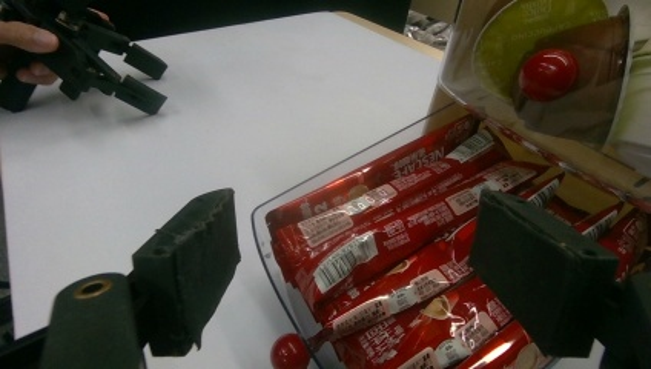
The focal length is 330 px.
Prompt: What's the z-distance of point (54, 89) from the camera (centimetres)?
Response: 35.5 cm.

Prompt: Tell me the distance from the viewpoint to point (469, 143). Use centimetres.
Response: 20.0 cm.

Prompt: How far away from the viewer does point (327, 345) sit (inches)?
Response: 5.4 in.

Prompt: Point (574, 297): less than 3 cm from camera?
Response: No.

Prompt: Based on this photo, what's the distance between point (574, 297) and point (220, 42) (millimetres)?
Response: 511 mm.

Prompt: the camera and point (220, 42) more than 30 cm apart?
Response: Yes.

